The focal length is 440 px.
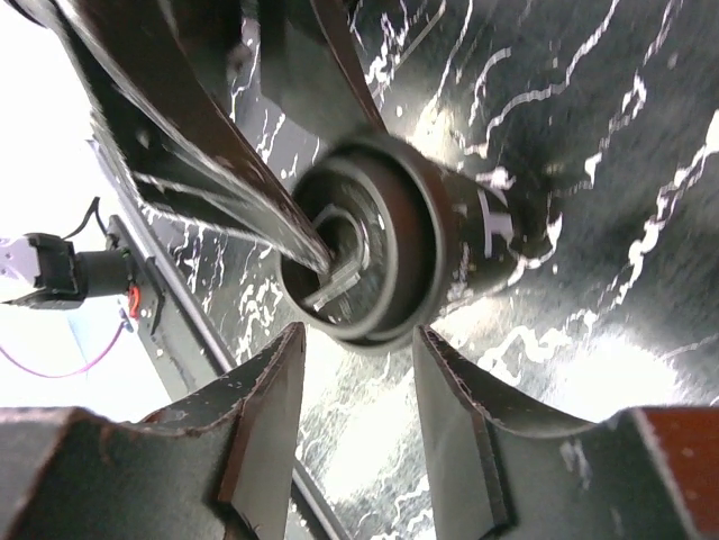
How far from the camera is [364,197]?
0.509 ft

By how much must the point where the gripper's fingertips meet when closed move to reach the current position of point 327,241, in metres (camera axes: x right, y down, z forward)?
(-0.013, -0.033, 0.027)

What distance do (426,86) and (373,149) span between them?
12.4 centimetres

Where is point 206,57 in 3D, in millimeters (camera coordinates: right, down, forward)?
(-59, -81, 163)

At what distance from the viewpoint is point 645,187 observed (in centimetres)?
19.0

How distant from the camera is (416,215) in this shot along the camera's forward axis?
0.497ft

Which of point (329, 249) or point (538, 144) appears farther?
point (538, 144)

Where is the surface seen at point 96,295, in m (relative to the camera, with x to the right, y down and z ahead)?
(-0.352, 0.027, 0.572)

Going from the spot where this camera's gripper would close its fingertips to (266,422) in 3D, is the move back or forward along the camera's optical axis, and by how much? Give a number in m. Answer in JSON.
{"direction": "back", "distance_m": 0.062}

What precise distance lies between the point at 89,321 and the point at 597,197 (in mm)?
860

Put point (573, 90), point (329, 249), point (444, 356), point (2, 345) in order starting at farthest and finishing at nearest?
point (2, 345) → point (573, 90) → point (329, 249) → point (444, 356)

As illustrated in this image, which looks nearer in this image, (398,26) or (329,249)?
(329,249)

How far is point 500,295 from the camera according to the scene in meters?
0.24

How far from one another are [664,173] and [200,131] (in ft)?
0.60

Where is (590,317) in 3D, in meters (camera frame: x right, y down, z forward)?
(0.109, 0.021, 0.210)

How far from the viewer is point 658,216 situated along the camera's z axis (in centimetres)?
18.7

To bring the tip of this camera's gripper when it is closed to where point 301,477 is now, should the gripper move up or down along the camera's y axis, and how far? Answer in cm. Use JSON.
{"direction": "down", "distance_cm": 15.8}

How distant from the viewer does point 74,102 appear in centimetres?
69.0

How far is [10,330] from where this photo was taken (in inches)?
33.20

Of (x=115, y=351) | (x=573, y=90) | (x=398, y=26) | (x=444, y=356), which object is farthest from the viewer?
(x=115, y=351)

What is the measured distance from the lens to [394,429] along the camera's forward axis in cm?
30.3

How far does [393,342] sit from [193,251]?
38.6cm

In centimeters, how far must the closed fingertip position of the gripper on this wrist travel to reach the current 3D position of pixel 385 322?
1.3

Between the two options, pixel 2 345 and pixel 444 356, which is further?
pixel 2 345

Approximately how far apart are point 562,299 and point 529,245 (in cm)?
3.2

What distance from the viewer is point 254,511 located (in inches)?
3.06

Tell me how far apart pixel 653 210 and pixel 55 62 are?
2.580 ft
